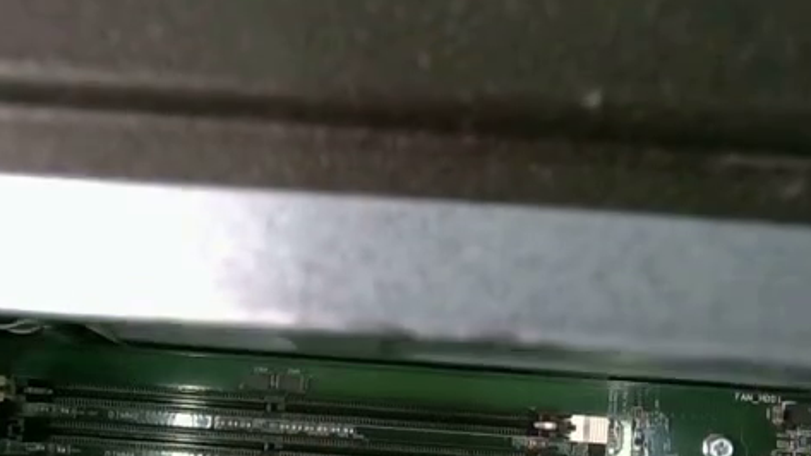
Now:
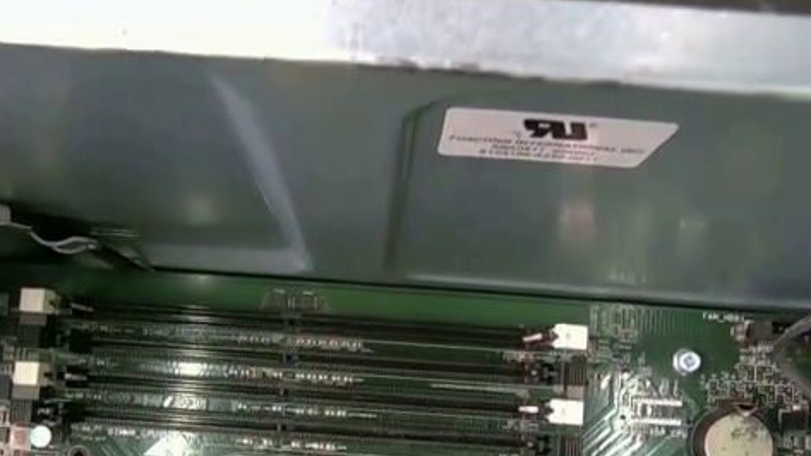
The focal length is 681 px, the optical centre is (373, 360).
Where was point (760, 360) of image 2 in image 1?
[799, 446]
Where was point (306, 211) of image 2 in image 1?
hidden
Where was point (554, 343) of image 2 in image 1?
[570, 435]
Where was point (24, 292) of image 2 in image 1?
out of view
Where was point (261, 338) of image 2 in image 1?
[240, 423]
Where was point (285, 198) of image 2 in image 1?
hidden
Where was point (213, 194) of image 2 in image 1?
hidden
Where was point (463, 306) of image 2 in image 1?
[468, 387]
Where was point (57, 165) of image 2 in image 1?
out of view
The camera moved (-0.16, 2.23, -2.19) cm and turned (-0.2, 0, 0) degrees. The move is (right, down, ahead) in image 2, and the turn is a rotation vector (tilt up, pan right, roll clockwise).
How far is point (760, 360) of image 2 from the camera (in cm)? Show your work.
Same point in image 1: (799, 446)
Lens distortion: small
Corrected for the turn = (799, 446) rotated by (0.2, 0, 0) degrees = (799, 444)
Parallax in y = 444 - 360 = 84 px
Pixels from centre = 444 - 360 = 84 px
Depth = (focal length * move down - pixels from centre * move ahead) / parallax = (681 * 2.23 - 84 * (-2.19)) / 84 = (1518.63 - (-183.96)) / 84 = 1702.59 / 84 = 20.3 cm
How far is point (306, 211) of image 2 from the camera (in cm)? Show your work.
Same point in image 1: hidden, so can't triangulate
Estimated depth: about 13.9 cm
